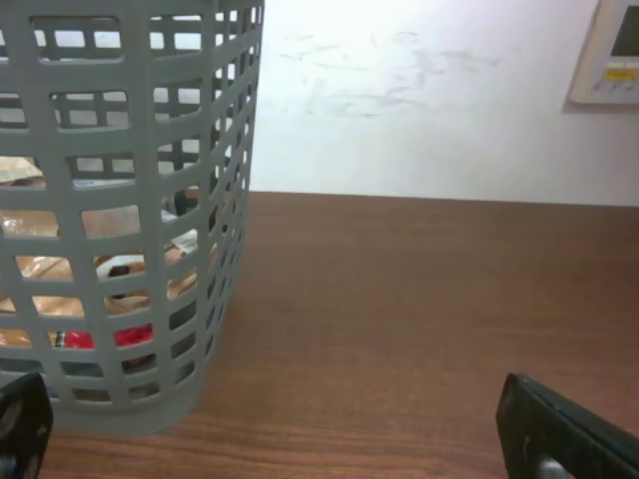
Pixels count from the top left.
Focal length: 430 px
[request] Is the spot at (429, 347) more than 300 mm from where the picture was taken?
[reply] yep
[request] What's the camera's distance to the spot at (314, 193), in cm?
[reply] 62.9 cm
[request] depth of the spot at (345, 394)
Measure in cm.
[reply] 31.4 cm
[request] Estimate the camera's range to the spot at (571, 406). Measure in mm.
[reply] 80 mm
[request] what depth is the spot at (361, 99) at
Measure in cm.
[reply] 56.4 cm
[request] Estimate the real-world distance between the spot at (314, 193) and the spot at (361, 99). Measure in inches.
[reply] 5.7 in
